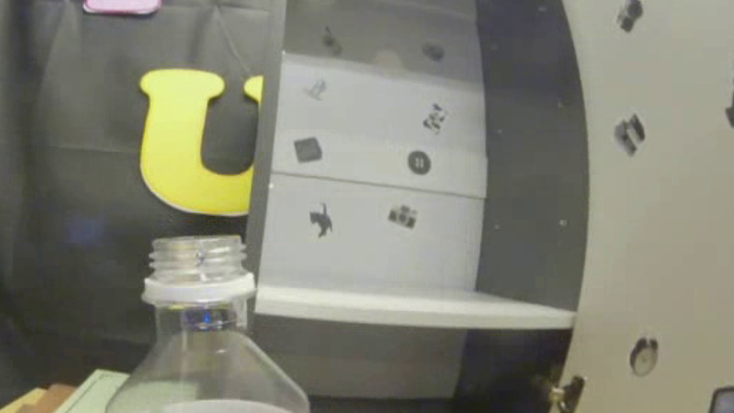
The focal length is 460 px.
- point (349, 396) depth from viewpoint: 0.676 m.
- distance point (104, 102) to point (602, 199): 0.882 m.
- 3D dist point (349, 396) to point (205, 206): 0.469 m.
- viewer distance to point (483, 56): 0.820 m.
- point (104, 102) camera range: 0.783 m.
